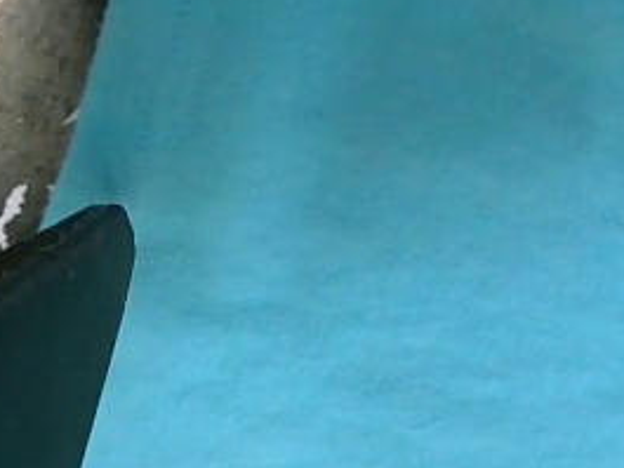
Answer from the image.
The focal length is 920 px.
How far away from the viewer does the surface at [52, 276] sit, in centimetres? The depth is 12.3 centimetres.
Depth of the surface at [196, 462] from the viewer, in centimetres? Close to 19.7 centimetres.
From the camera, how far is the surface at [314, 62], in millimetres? The camera is 152 millimetres from the surface at [314, 62].
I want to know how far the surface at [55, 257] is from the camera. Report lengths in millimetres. The surface at [55, 257] sits about 125 millimetres away.
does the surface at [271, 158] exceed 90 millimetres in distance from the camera yes
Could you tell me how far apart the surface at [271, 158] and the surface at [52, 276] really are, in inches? That's roughly 2.0 inches.
